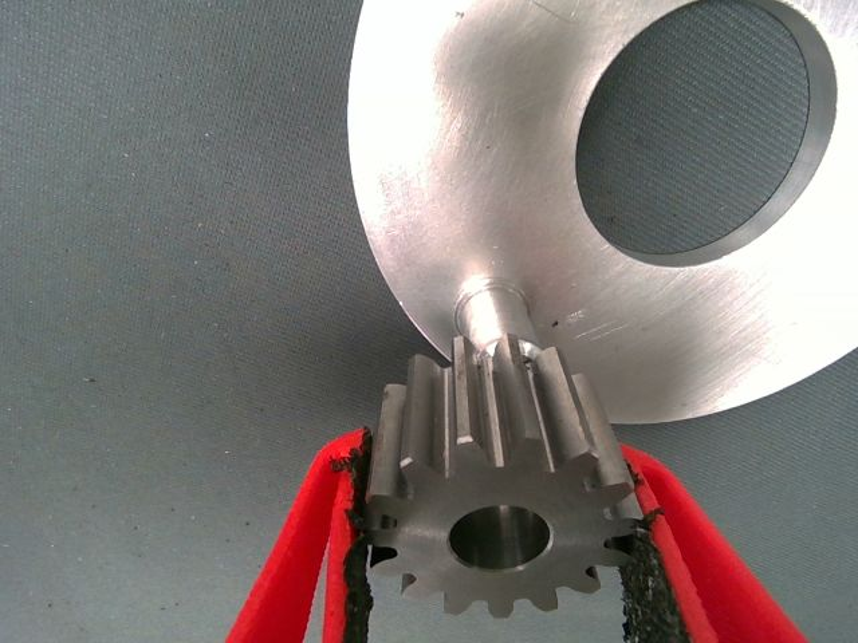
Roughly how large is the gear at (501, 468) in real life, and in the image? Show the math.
True size ≈ 4.4 cm
Endpoints: (495, 348), (509, 614)
Size in the image = √((509 - 495)² + (614 - 348)²) = 266 px
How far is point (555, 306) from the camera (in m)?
0.11
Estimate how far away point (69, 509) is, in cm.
14.3
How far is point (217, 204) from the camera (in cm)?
10.6
